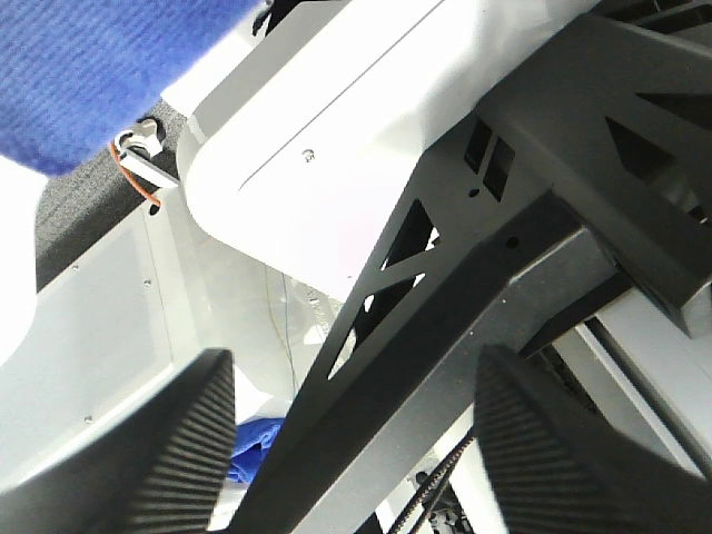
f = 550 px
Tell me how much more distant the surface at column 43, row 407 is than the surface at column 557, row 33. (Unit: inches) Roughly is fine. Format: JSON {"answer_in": 22}
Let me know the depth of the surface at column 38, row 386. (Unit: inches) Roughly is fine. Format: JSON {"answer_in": 36}
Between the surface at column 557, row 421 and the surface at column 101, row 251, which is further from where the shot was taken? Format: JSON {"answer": "surface at column 101, row 251"}
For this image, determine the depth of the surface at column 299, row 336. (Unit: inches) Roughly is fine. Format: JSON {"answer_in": 37}
